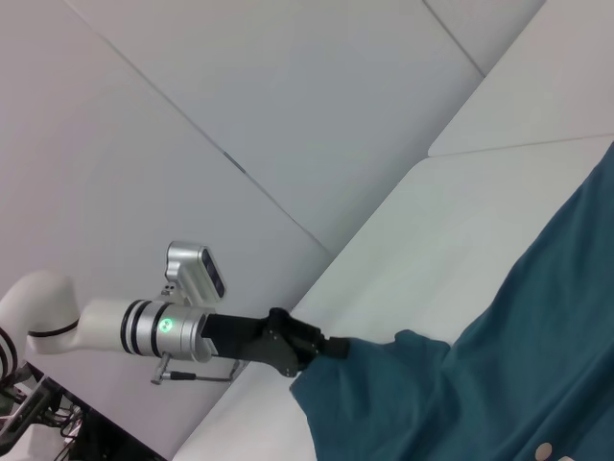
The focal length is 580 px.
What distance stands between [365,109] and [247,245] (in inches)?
11.24

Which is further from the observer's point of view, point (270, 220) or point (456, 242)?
point (270, 220)

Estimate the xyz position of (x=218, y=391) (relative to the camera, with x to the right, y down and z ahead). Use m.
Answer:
(-0.139, 0.236, 0.865)

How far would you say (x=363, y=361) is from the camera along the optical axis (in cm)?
58.3

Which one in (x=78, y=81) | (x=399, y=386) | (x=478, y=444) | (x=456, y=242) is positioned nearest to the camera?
(x=478, y=444)

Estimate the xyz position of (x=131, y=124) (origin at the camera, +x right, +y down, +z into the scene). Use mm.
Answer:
(-255, -153, 827)

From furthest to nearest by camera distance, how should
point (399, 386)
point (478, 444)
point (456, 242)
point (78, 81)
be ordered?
point (78, 81)
point (456, 242)
point (399, 386)
point (478, 444)

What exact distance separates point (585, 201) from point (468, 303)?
0.14m

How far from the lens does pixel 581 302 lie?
44.0 centimetres

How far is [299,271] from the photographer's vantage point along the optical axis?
92.3cm

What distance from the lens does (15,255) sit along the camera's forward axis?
0.78 m

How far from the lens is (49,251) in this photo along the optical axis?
2.620 ft

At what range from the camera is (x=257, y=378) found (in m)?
0.79

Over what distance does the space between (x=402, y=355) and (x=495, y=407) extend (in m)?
0.15

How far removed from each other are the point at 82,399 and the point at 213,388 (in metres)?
0.18

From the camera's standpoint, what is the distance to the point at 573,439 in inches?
14.43

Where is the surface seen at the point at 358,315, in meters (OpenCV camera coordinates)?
(0.055, 0.100, 0.700)

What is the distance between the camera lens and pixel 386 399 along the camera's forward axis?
20.99 inches

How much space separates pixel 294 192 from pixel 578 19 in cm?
47.2

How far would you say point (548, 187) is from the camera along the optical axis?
1.929ft

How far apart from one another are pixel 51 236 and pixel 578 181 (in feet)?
2.15

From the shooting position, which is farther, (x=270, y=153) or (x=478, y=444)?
(x=270, y=153)

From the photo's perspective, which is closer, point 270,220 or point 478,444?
point 478,444
